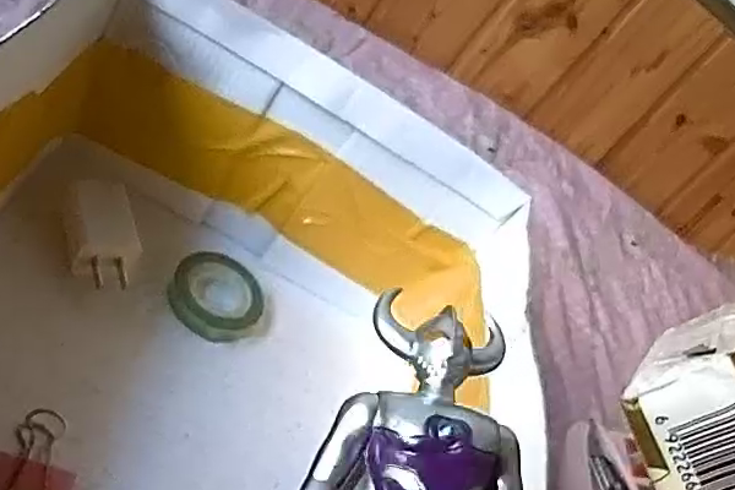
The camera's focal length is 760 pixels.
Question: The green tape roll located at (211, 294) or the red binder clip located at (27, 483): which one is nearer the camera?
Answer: red binder clip

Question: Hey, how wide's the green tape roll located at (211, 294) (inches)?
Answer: 1.9

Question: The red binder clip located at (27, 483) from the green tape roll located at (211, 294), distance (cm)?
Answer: 14.0

